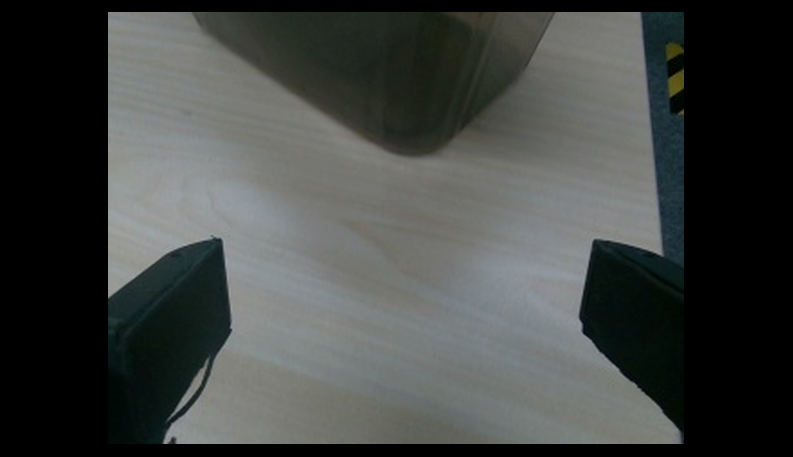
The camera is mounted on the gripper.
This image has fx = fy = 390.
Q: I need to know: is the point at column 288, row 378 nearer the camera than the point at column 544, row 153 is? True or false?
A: true
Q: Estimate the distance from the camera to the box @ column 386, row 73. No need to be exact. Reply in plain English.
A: Roughly 16 cm.
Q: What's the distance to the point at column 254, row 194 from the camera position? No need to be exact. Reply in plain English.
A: Estimated at 19 cm.
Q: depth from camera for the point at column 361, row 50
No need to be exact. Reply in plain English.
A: Close to 15 cm.
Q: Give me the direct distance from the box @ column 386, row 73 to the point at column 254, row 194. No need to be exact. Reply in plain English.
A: Best guess: 8 cm.
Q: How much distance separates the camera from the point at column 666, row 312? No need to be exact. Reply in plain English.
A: Depth: 7 cm.
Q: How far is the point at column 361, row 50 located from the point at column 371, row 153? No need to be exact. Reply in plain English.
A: About 6 cm.
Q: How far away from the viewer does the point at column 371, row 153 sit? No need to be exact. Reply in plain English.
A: About 20 cm.
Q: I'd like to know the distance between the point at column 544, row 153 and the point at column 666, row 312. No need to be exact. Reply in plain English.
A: I'd say 16 cm.
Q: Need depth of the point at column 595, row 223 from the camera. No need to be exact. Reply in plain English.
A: Approximately 19 cm.
